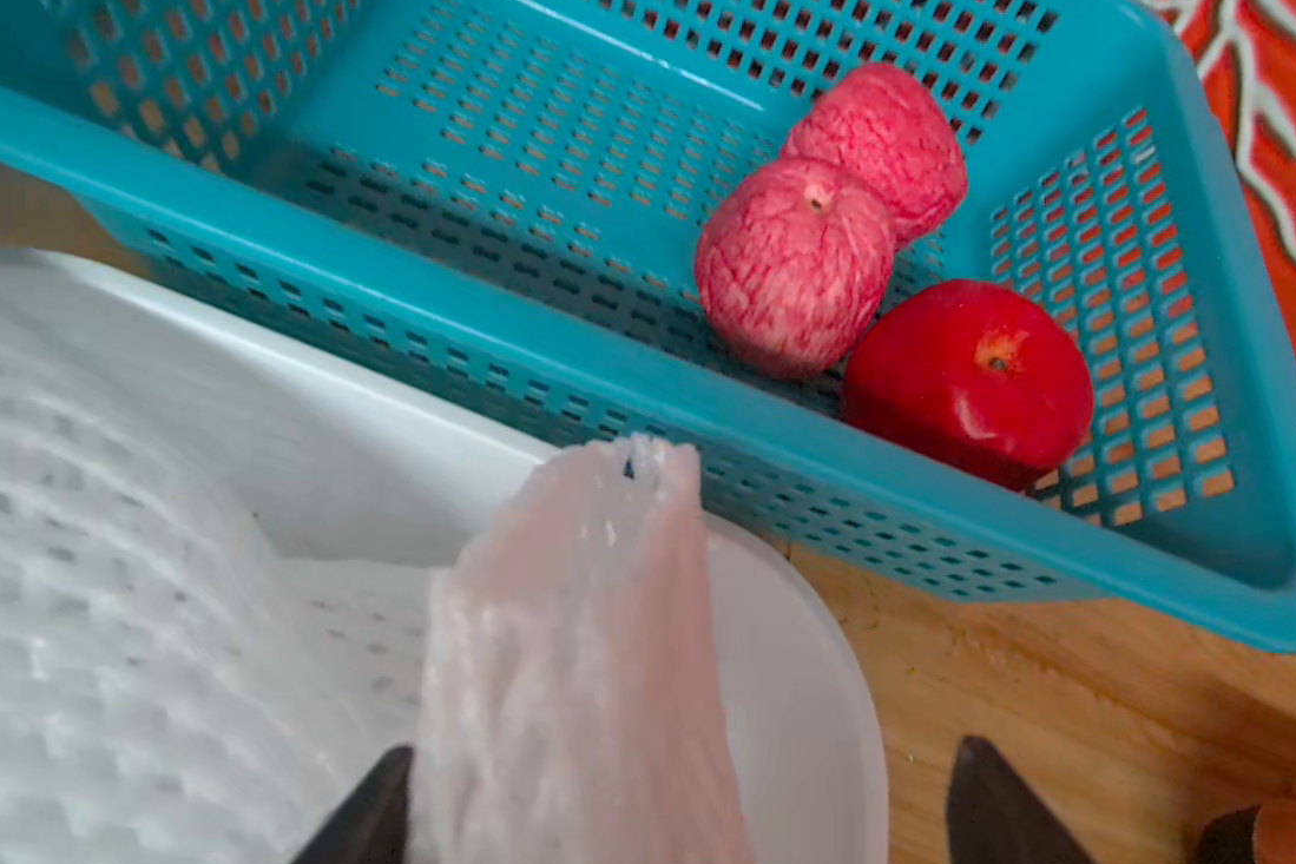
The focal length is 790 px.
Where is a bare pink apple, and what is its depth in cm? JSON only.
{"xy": [798, 245], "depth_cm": 25.3}
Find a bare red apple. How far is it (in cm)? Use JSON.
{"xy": [971, 383], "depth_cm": 24.3}
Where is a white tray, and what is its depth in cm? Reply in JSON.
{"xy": [405, 461], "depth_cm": 19.2}
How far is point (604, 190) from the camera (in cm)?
32.1
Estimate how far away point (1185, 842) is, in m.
0.261
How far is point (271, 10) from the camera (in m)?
0.261
